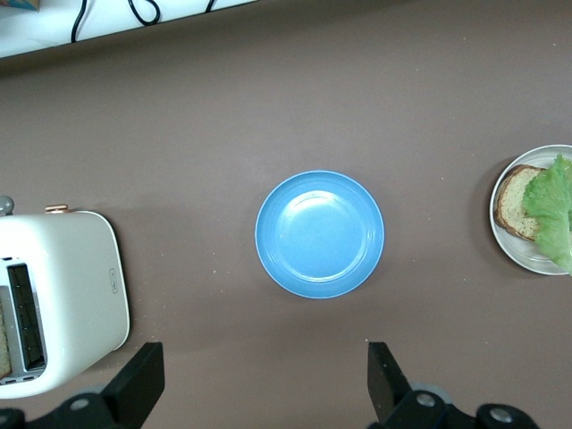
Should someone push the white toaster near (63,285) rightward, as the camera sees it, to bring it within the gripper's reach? yes
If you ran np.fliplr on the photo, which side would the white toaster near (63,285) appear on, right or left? right
